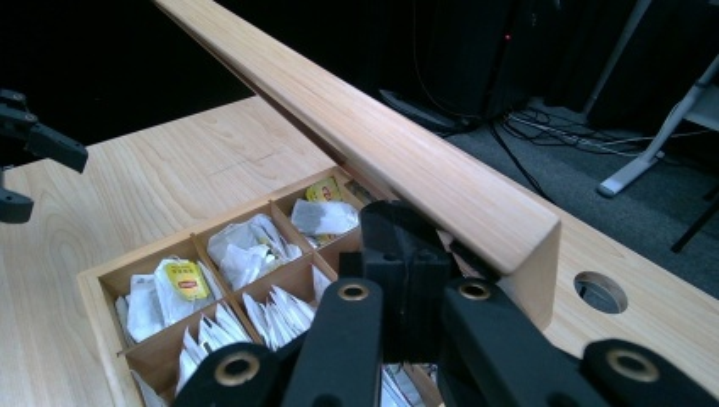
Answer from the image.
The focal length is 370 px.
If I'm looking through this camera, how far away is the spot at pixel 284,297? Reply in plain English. The distance from the camera to the spot at pixel 284,297 is 10.2 in.
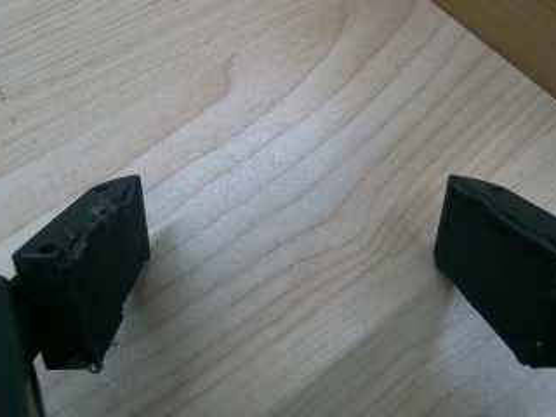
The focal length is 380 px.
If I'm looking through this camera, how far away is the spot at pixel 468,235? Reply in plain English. The distance from the camera to the spot at pixel 468,235 is 3.1 in.
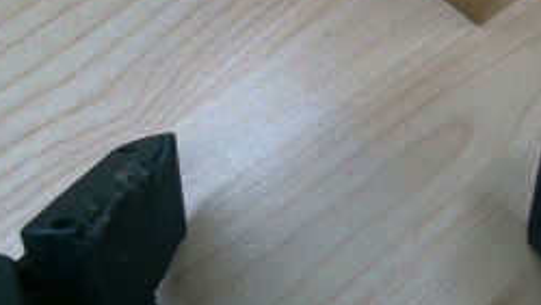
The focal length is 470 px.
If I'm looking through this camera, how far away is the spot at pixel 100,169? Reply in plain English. The distance from the camera to the spot at pixel 100,169 is 3.1 in.
